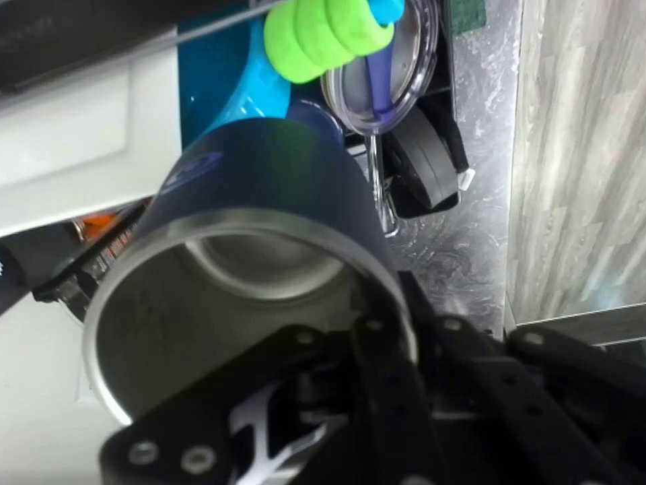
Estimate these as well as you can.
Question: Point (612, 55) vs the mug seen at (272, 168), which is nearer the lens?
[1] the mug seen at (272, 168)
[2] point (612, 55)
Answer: 1

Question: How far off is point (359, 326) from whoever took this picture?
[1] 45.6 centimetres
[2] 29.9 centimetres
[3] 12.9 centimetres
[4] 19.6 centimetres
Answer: 3

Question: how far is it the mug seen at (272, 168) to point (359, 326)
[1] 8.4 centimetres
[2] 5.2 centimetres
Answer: 2

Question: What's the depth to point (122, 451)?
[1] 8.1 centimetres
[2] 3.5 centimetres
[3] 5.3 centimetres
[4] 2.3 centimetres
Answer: 1

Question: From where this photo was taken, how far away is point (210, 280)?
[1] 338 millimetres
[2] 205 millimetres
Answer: 2

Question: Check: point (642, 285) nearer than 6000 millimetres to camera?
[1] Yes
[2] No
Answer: 1

